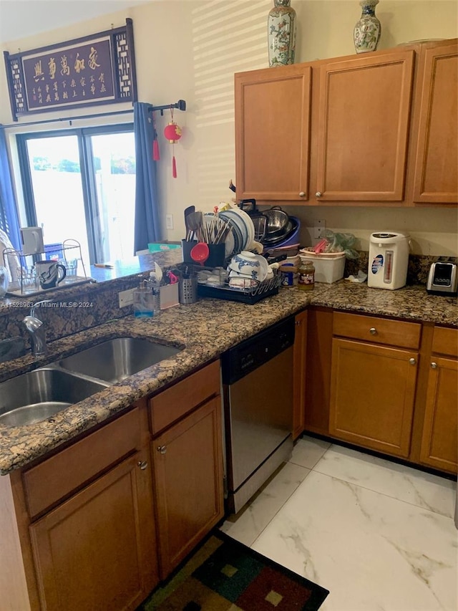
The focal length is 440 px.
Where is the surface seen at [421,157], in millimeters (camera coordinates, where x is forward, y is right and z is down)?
(2180, 955, -730)

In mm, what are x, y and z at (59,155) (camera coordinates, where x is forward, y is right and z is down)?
(4367, -1679, -1491)

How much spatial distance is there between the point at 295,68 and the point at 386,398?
1842 mm

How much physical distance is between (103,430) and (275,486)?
1.27 metres

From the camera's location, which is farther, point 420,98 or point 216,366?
point 420,98

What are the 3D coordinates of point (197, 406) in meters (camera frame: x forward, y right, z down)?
(1.70, -0.12, 0.39)

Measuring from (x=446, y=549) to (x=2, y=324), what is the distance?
2018 mm

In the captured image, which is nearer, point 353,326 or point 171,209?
point 353,326

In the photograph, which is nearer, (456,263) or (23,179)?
(456,263)

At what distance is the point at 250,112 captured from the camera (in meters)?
2.61

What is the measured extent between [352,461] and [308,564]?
30.1 inches

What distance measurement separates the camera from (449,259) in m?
2.45

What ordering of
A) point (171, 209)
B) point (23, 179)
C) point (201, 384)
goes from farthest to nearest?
point (23, 179), point (171, 209), point (201, 384)

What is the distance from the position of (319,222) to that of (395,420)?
1303 mm

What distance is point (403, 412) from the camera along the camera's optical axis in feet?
7.38

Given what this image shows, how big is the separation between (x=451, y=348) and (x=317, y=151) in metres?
1.26

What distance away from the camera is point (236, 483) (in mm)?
1974

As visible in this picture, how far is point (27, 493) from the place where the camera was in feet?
3.60

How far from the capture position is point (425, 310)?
2.11m

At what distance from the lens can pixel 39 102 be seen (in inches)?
159

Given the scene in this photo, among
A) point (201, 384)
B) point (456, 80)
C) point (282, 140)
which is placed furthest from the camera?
point (282, 140)

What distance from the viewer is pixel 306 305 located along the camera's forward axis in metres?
2.35

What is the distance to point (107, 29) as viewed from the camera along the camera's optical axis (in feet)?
11.4
